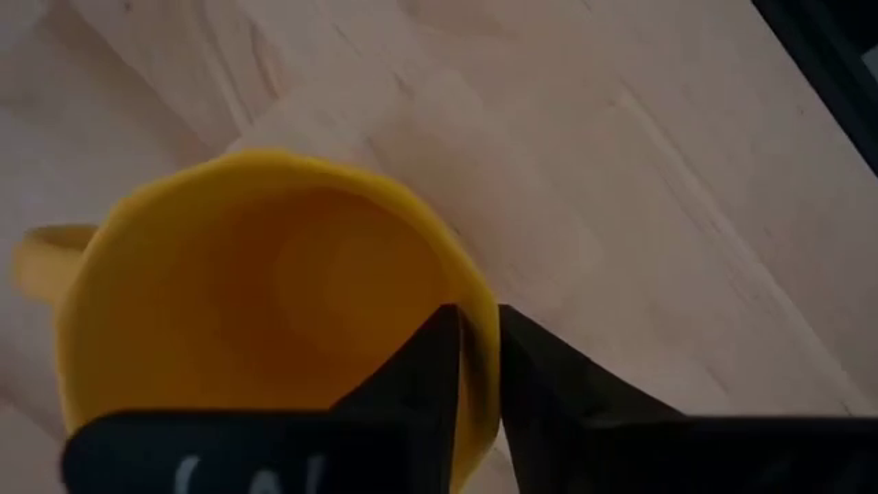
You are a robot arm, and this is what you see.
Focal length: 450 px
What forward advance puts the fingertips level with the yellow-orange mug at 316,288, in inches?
about 1.8 inches
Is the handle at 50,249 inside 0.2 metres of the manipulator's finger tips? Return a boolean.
true
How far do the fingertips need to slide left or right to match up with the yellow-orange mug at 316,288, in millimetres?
54 millimetres left
